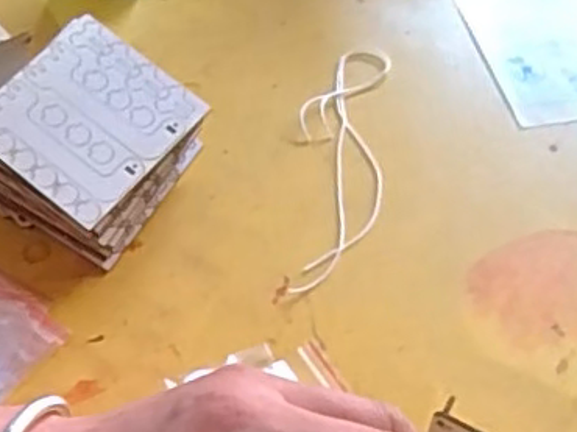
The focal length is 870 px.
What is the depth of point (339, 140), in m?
0.508
